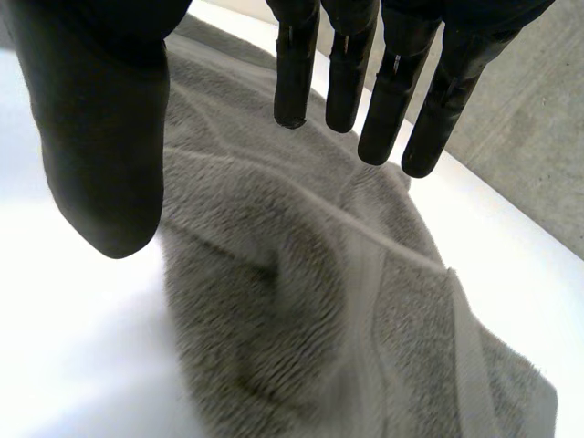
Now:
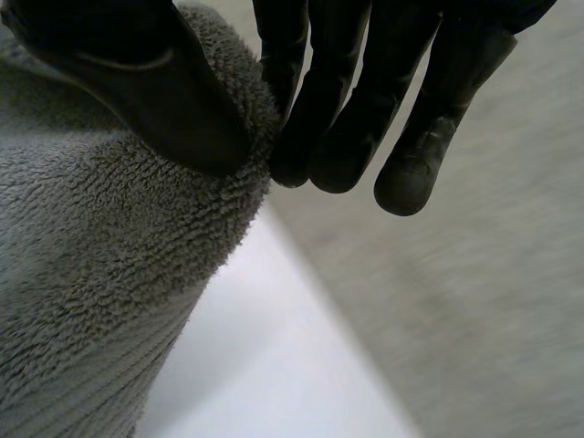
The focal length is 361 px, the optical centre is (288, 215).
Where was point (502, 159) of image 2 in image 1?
out of view
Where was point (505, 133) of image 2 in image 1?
out of view
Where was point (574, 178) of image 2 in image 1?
out of view
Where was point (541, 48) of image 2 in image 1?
out of view
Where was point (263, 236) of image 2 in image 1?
[527, 223]
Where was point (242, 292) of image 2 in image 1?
[552, 280]
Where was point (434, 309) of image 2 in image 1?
out of view
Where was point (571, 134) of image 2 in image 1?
out of view
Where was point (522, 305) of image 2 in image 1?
out of view
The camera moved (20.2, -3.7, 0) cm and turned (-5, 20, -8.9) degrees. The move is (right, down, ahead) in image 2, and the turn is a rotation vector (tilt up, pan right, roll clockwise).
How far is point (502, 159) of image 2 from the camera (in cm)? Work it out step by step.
Same point in image 1: out of view, so can't triangulate
Depth ≈ 50.5 cm
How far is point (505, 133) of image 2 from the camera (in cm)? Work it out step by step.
Same point in image 1: out of view, so can't triangulate
Depth ≈ 50.0 cm
